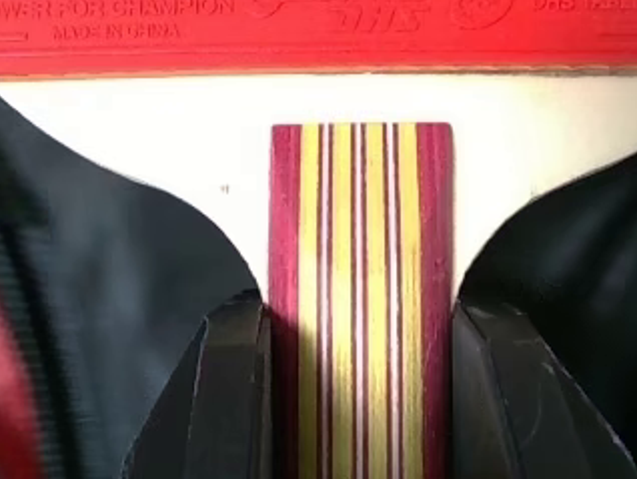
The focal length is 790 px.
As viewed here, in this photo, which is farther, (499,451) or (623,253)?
(623,253)

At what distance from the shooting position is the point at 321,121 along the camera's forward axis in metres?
0.117

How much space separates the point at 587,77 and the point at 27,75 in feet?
0.268

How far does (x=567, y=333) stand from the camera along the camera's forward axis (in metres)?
0.135

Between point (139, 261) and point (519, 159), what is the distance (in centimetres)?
7.0

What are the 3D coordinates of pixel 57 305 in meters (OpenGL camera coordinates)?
(-0.049, -0.012, -0.145)

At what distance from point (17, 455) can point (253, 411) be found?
2.94 inches

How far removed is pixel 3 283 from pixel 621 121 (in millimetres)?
111

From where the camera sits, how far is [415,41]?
11.4cm

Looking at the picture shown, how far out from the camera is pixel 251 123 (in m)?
0.117

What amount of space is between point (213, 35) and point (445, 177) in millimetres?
39

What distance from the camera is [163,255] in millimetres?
143

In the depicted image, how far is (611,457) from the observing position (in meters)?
0.085

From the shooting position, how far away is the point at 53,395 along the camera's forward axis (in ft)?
0.475

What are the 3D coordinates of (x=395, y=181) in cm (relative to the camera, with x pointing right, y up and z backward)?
(1.1, 0.8, -11.5)

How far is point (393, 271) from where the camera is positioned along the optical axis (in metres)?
0.114

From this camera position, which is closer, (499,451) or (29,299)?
(499,451)

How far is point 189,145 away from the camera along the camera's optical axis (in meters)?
0.117

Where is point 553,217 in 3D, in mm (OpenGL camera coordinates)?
(39, 4, -133)

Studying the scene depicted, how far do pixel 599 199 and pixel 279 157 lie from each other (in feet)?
0.183
